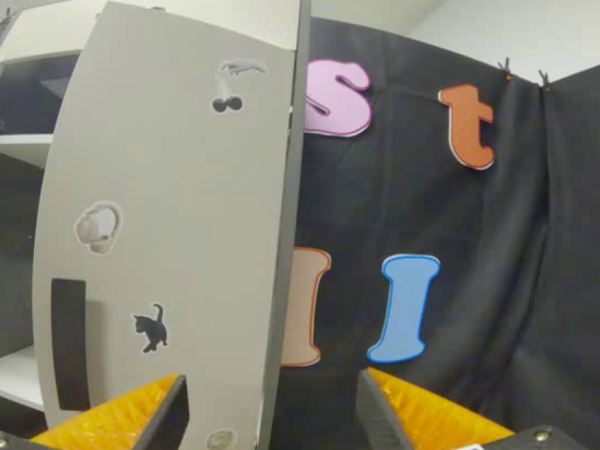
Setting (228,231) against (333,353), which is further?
(333,353)

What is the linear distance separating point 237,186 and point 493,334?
856 millimetres

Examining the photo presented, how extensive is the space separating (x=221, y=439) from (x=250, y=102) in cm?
47.4

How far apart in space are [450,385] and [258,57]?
3.157 feet

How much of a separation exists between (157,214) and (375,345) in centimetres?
65.0

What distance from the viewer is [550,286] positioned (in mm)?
800

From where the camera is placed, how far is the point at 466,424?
9.1 cm

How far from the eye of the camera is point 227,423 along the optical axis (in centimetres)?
35.9

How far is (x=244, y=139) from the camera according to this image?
0.39 metres

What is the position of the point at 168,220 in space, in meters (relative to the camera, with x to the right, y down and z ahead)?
(-0.132, -0.006, 0.337)

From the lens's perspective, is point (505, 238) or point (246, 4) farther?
point (505, 238)

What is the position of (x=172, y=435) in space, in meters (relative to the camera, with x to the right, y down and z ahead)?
(-0.048, 0.093, 0.107)

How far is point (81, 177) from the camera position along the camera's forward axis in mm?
282

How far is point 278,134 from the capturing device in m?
0.41

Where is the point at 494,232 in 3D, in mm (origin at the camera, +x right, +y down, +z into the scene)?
(529, 19, 847)

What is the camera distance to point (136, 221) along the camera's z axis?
0.32 m

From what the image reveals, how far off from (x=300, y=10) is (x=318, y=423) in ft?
3.23

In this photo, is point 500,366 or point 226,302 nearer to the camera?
point 226,302

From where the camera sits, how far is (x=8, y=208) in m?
0.48

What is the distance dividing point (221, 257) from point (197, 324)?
0.09 m

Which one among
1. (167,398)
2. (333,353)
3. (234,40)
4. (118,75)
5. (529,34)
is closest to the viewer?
(167,398)

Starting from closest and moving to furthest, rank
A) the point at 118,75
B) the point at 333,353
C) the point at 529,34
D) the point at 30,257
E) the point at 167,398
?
the point at 167,398, the point at 118,75, the point at 30,257, the point at 333,353, the point at 529,34

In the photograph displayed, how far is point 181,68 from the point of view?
339 millimetres
